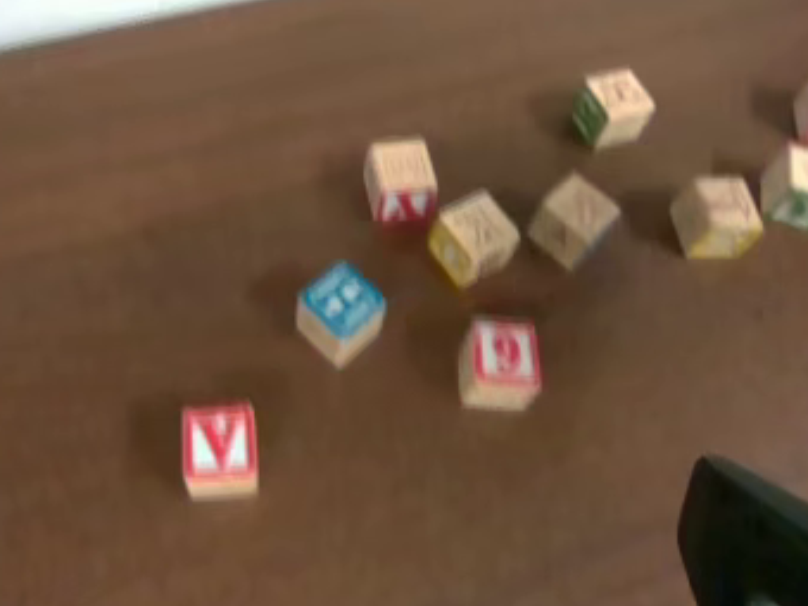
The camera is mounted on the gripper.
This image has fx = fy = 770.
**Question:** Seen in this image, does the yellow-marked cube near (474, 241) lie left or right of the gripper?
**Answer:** right

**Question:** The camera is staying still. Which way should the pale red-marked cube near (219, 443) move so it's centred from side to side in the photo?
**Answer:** right

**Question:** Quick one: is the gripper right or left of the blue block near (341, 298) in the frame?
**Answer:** left

